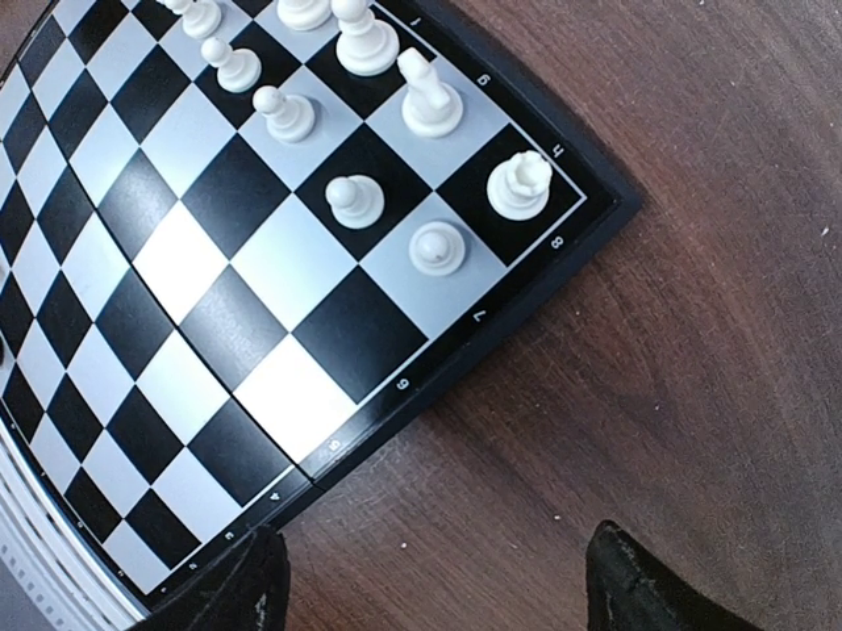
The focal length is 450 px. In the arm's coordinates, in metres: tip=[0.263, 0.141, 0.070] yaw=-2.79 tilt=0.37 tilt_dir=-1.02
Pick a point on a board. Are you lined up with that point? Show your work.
Board: at (215, 345)
Going straight down, the gripper lands at: (448, 457)
Offset right in the picture ≈ -0.077 m
Offset up in the picture ≈ 0.042 m
Picture right, in the arm's axes = (cos(yaw), sin(yaw)) = (cos(-2.79), sin(-2.79)) = (-0.939, -0.344)
Picture up, in the arm's axes = (-sin(yaw), cos(yaw)) = (0.344, -0.939)
Move = offset right × picture right + offset up × picture up = -0.077 × (-0.939, -0.344) + 0.042 × (0.344, -0.939) = (0.087, -0.013) m
Target = tip + move = (0.263, 0.141) + (0.087, -0.013) = (0.350, 0.128) m
Distance to move = √(0.087² + (-0.013)²) = 0.088 m
Lined up (within 0.02 m)? 0.088 ≥ 0.02, so no
